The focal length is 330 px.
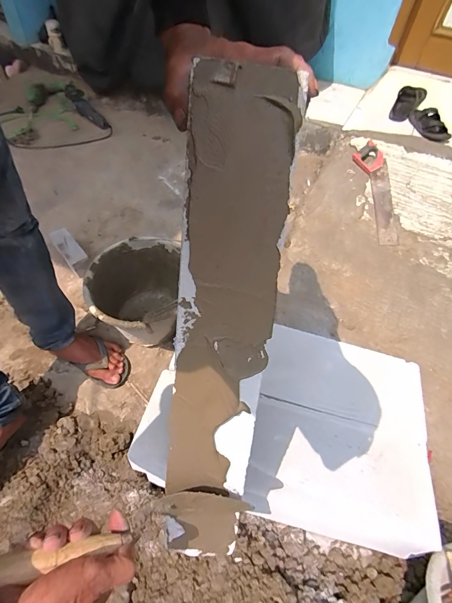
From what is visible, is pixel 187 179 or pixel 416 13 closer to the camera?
pixel 187 179

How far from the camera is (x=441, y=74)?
143.2cm

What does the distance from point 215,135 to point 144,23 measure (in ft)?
4.935

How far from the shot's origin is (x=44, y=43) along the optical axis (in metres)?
1.599

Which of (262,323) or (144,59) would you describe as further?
(144,59)

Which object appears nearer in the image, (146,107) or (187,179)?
(187,179)

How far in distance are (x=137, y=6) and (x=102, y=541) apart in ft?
5.743

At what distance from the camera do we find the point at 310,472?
2.000ft

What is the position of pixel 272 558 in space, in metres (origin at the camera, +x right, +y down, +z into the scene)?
(0.091, 0.505, 0.646)

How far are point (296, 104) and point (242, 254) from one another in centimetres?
13.2

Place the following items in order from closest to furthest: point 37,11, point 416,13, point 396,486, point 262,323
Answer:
1. point 262,323
2. point 396,486
3. point 416,13
4. point 37,11

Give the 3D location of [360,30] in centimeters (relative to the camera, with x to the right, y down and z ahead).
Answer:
(58.8, -118.8, 143.7)

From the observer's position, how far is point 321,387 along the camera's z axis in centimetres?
73.3

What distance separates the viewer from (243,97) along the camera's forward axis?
0.267 meters

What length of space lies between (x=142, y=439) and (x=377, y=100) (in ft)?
5.582

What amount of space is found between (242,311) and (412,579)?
2.377ft

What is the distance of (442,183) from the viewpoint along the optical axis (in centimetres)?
121.8

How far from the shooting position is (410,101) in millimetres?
1398

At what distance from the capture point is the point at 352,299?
43.29 inches

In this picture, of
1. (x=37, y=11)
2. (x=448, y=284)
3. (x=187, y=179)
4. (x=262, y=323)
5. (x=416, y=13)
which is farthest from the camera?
(x=37, y=11)

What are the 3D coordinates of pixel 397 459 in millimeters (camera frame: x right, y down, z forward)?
(333, 306, 637)

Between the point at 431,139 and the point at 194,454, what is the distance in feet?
4.983

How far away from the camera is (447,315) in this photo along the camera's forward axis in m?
1.019
